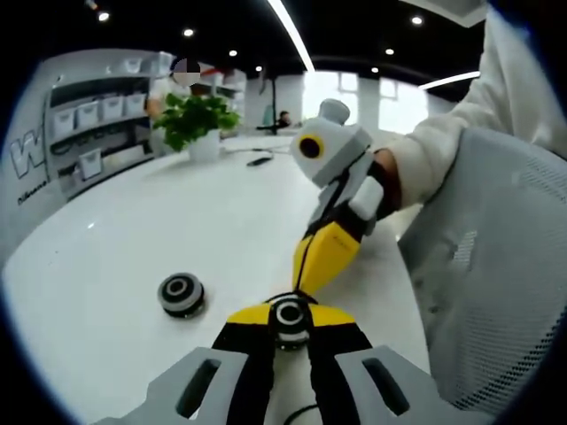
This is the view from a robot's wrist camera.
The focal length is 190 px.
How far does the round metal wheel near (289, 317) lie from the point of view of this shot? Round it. 5 in
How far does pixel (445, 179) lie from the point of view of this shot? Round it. 7 in
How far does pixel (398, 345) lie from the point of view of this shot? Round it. 4 in
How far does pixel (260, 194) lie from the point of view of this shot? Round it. 14 in
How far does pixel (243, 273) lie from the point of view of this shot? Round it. 7 in
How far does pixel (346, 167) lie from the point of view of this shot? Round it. 7 in
